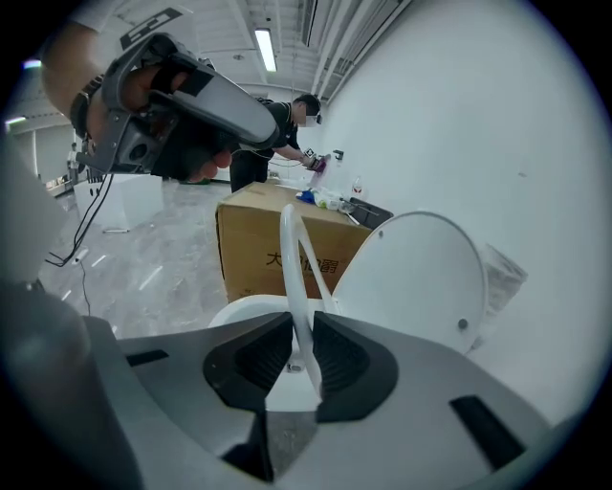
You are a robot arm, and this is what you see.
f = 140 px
**Question:** Tell which is farther away: the spot at (343, 309) or the spot at (212, 198).
**Answer:** the spot at (212, 198)

**Question:** Judging from the image, how far is the spot at (343, 309) from the raised lid at pixel (421, 278)?
**Answer:** 28.9 cm

**Question:** Is the spot at (380, 227) or the raised lid at pixel (421, 278) the nearer one?
**Answer:** the raised lid at pixel (421, 278)

**Question:** Compute the depth of the spot at (301, 174) in camera coordinates.
**Answer:** 350.8 cm

